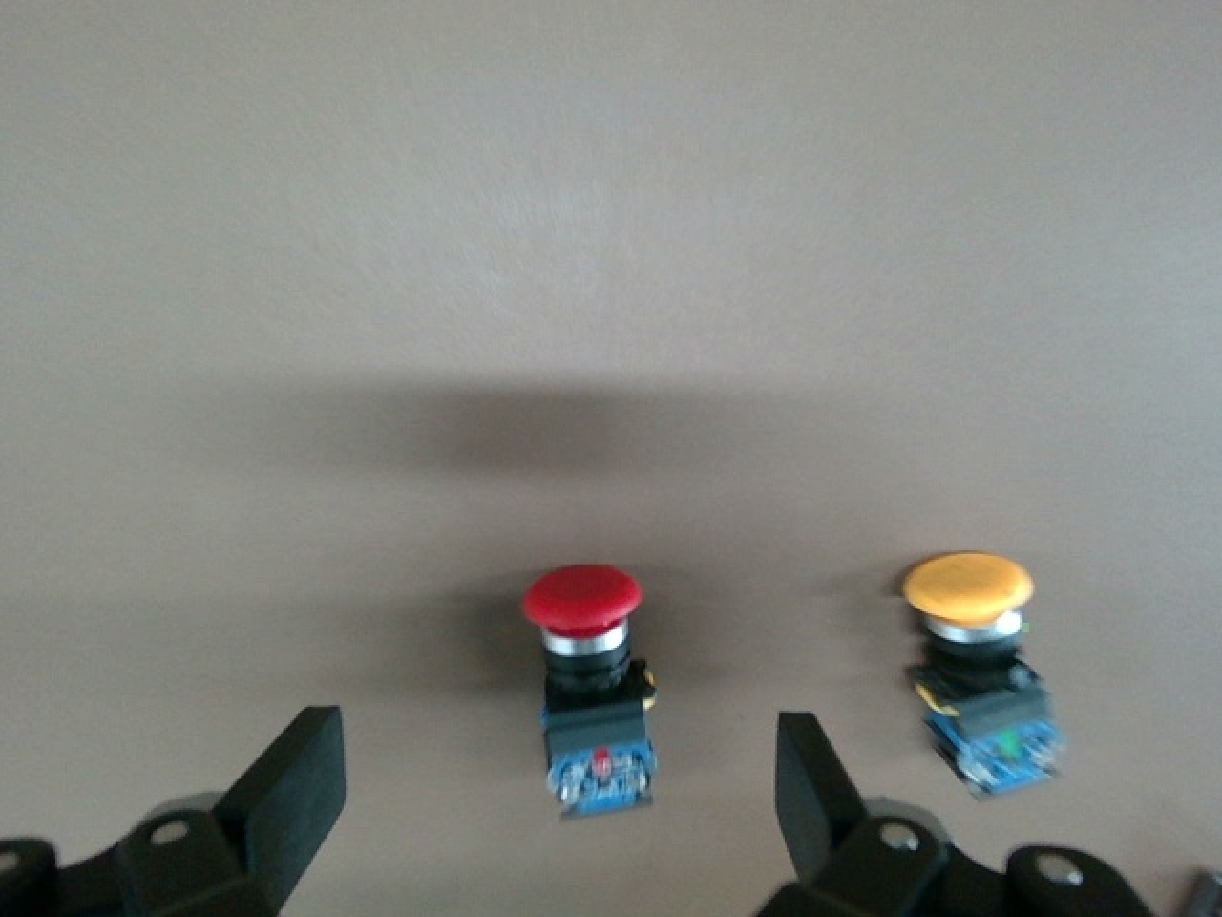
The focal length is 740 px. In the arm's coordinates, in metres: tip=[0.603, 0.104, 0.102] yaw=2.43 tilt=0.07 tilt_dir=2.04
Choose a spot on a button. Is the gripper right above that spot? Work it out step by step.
Button: at (589, 679)
Spot straight below the gripper: (564, 622)
Offset right in the picture: about 0.008 m
Offset up in the picture: about -0.021 m
Picture right, in the arm's axes = (cos(yaw), sin(yaw)) = (cos(2.43), sin(2.43)) = (-0.757, 0.653)
Picture up, in the arm's axes = (-sin(yaw), cos(yaw)) = (-0.653, -0.757)
Move = offset right * picture right + offset up * picture up = 0.008 * (-0.757, 0.653) + (-0.021) * (-0.653, -0.757) = (0.008, 0.021) m
New position = tip + move = (0.603, 0.104) + (0.008, 0.021) = (0.611, 0.125) m
Length of the move = sqrt(0.008^2 + 0.021^2) = 0.022 m
Lined up (within 0.02 m)? 0.022 >= 0.02, so no
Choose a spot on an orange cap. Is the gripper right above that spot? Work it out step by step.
Orange cap: at (969, 585)
Spot straight below the gripper: (564, 622)
Offset right in the picture: about 0.137 m
Offset up in the picture: about 0.003 m
Picture right, in the arm's axes = (cos(yaw), sin(yaw)) = (cos(2.43), sin(2.43)) = (-0.757, 0.653)
Picture up, in the arm's axes = (-sin(yaw), cos(yaw)) = (-0.653, -0.757)
Move = offset right * picture right + offset up * picture up = 0.137 * (-0.757, 0.653) + 0.003 * (-0.653, -0.757) = (-0.106, 0.087) m
New position = tip + move = (0.603, 0.104) + (-0.106, 0.087) = (0.497, 0.191) m
Length of the move = sqrt((-0.106)^2 + 0.087^2) = 0.137 m
Lined up (within 0.02 m)? 0.137 >= 0.02, so no
